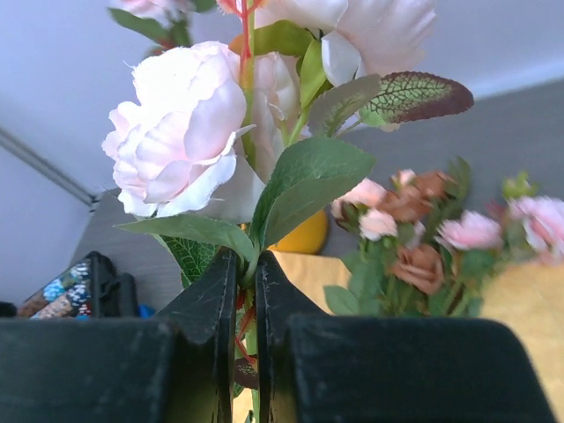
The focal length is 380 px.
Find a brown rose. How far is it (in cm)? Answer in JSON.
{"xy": [417, 268], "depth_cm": 38.2}
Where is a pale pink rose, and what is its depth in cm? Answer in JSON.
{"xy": [471, 233], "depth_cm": 37.7}
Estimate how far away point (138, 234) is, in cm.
78.5
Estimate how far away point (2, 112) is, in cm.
80.1
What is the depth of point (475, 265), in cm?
37.7
